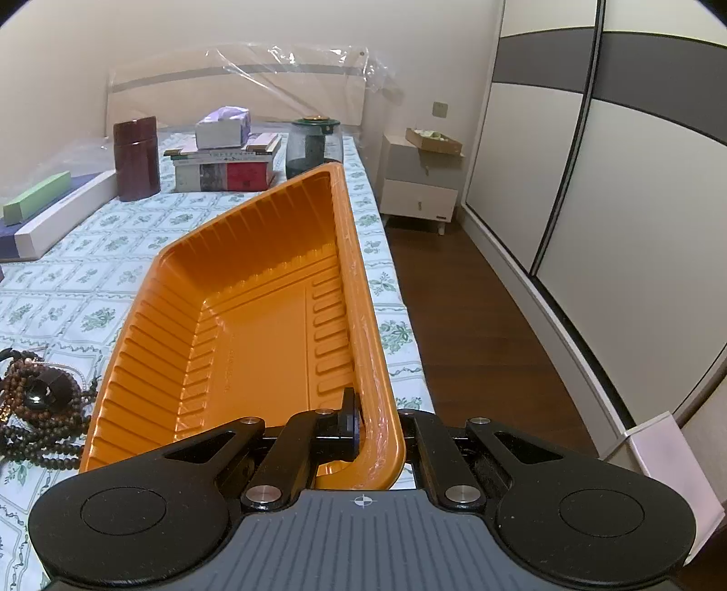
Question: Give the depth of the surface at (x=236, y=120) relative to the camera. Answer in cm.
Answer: 55.4 centimetres

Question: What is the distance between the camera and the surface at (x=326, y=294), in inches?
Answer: 9.4 inches

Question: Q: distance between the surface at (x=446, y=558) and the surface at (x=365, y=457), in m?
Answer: 0.052 metres

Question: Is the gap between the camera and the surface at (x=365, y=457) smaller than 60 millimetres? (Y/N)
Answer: N

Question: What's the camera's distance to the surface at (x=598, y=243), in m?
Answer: 0.925 metres

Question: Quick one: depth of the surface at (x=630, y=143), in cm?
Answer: 70.6 centimetres

